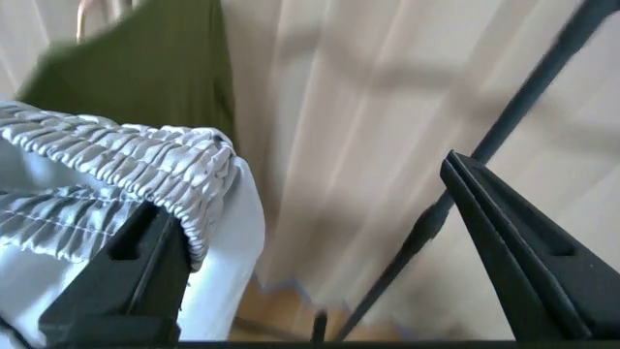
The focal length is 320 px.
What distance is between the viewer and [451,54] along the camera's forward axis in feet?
1.83

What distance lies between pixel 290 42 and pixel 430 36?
0.26 metres

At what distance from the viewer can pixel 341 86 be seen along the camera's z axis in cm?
64.5

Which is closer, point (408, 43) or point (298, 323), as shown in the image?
point (408, 43)

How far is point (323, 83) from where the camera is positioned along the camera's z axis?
0.65m

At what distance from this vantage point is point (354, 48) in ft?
1.93

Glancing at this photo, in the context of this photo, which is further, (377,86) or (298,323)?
(298,323)

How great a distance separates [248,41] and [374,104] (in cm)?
28.3

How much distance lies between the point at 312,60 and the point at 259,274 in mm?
759

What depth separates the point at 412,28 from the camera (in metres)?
0.54

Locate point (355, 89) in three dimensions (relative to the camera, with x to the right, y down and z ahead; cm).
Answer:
(9.6, -17.1, 64.4)

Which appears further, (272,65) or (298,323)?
(298,323)

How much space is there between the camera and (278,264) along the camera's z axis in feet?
3.67

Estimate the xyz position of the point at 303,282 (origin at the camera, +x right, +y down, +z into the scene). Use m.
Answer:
(-0.015, 0.382, 1.103)

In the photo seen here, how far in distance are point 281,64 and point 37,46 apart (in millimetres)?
530

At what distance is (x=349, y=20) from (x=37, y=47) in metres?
0.67

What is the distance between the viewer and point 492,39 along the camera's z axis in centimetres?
53.0

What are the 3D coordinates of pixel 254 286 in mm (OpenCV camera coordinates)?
(-181, 380, 1059)

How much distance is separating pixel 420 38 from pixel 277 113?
1.108 ft

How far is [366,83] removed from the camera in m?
0.63

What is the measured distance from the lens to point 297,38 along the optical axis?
595 mm
